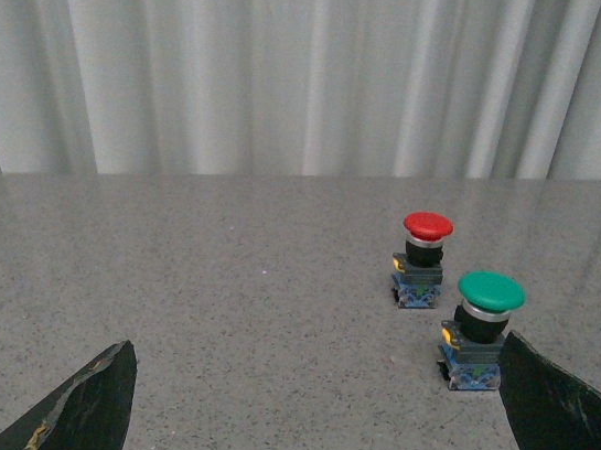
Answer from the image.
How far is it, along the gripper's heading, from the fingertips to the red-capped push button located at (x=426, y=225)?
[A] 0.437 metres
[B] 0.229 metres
B

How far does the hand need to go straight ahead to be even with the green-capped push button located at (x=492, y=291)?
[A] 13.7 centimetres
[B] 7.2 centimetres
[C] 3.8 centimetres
A

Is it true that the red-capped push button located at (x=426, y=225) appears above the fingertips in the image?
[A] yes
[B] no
A

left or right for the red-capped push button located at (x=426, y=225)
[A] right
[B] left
A

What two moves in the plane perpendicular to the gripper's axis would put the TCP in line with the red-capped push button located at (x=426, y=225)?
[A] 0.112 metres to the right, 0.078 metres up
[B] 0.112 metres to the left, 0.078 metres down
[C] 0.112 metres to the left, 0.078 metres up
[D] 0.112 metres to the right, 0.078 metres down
D

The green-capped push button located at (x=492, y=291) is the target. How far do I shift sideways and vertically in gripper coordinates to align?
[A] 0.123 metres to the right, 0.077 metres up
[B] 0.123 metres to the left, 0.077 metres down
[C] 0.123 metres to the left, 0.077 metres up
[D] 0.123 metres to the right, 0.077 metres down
D

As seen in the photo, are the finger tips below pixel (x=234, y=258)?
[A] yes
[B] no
A

